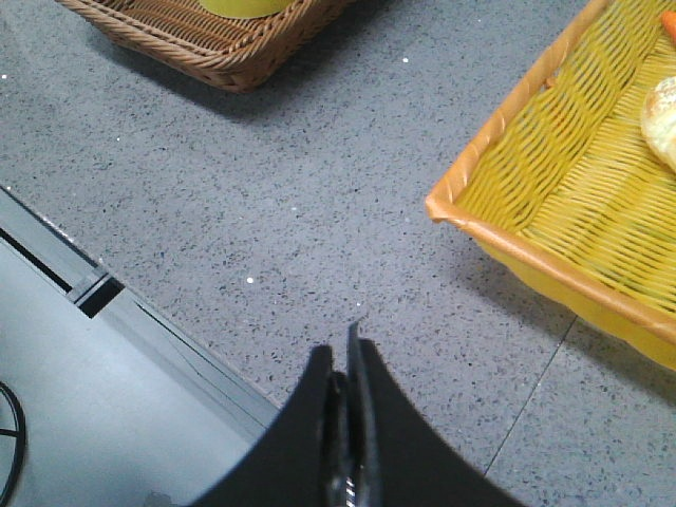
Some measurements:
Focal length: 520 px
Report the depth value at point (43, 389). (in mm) Roughly 1228 millimeters.
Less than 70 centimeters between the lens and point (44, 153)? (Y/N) Y
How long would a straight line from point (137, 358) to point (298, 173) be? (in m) About 1.008 meters.
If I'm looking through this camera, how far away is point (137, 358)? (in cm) Around 123.6 centimeters.
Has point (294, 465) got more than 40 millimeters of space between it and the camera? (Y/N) Y
